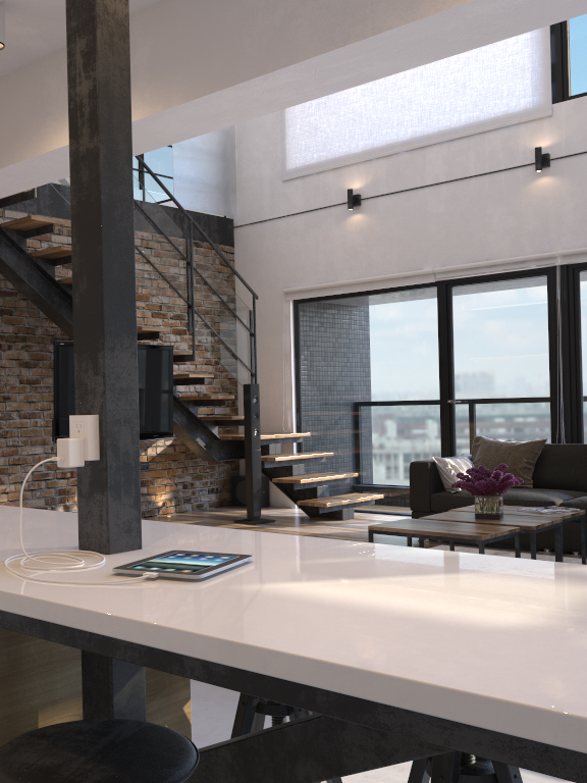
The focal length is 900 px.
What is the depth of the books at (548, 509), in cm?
529.5
